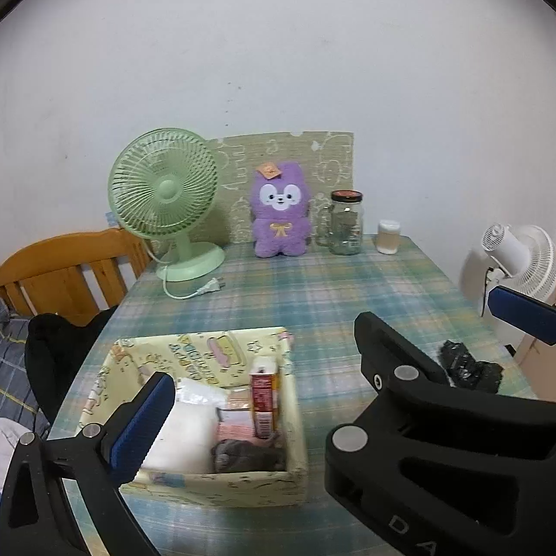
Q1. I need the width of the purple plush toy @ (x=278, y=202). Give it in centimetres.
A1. Something like 12.6 centimetres.

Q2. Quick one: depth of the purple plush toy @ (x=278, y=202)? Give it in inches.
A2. Around 22.2 inches.

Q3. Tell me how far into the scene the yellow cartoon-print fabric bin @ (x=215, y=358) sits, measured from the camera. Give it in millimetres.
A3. Its depth is about 276 millimetres.

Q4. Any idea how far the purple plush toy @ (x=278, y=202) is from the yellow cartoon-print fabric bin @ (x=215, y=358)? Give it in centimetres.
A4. Around 40.4 centimetres.

